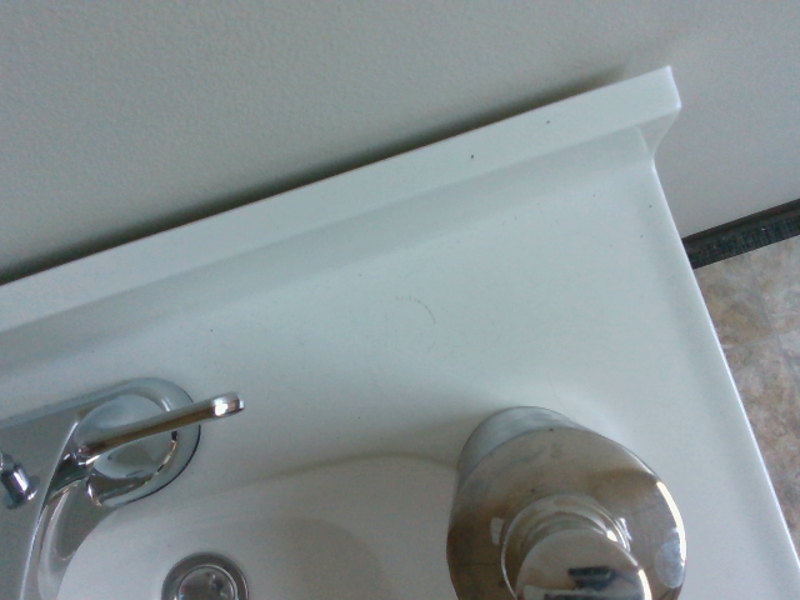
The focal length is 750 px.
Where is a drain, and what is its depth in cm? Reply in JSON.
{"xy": [206, 575], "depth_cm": 33.3}
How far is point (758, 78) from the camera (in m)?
0.366
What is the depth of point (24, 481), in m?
0.309
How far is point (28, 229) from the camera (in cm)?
27.4
